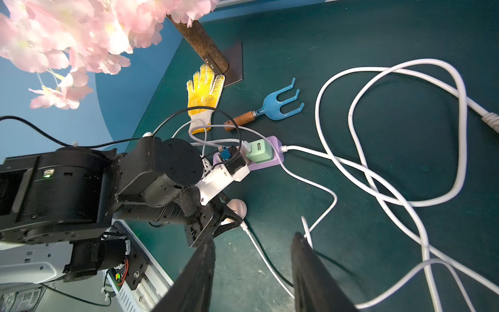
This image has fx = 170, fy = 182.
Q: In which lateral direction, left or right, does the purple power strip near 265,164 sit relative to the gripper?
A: For the purple power strip near 265,164, it's right.
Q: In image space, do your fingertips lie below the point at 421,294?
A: No.
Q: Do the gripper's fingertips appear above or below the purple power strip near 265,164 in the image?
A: The gripper's fingertips appear below the purple power strip near 265,164 in the image.
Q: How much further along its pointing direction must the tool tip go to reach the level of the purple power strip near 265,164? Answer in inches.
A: Close to 9.6in.
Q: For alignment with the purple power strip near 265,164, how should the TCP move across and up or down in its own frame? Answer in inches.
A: Move 1.2in to the right and 4.1in down.
